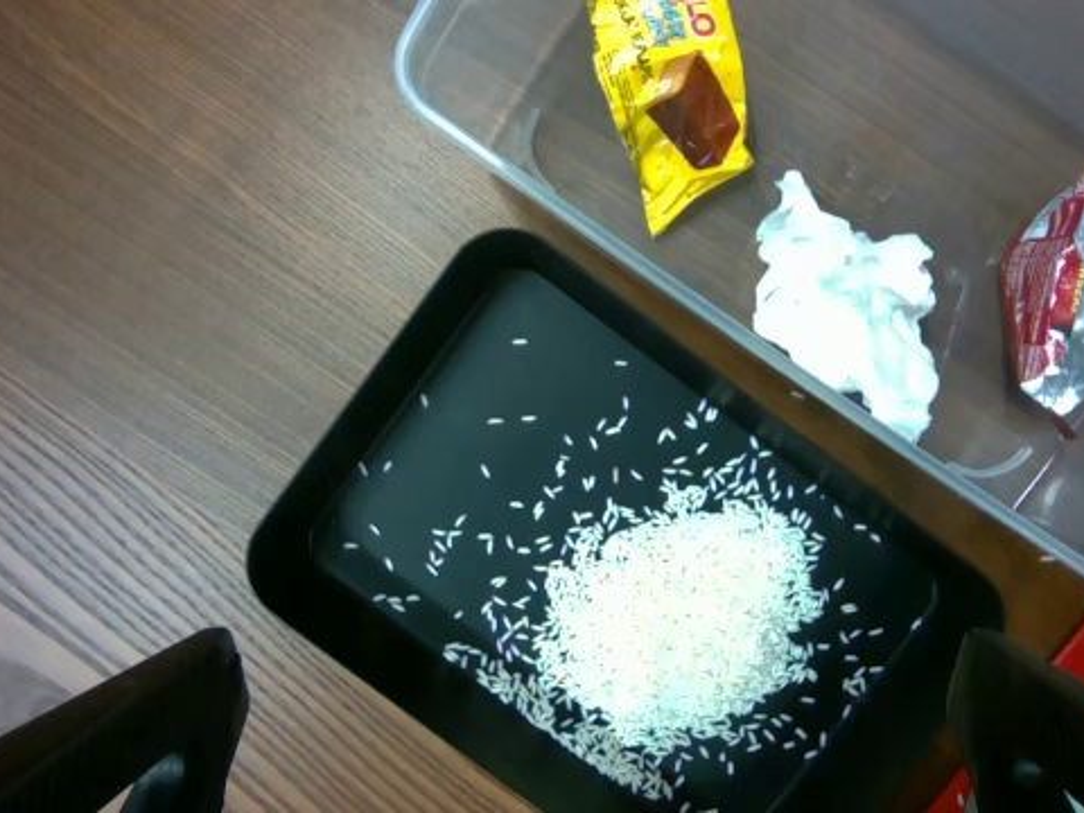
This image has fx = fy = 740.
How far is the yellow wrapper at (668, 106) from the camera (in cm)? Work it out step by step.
Actual span ≈ 5.3 cm
Edge pixels: (614, 119), (744, 90)
Span in the image = sqrt((744 - 614)^2 + (119 - 90)^2) = 133 px
Depth = focal length * actual span / span in the image = 740 * 5.3 / 133 = 29.5 cm
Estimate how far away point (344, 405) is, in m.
0.334
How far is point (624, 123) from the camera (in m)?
0.289
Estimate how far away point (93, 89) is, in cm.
33.3
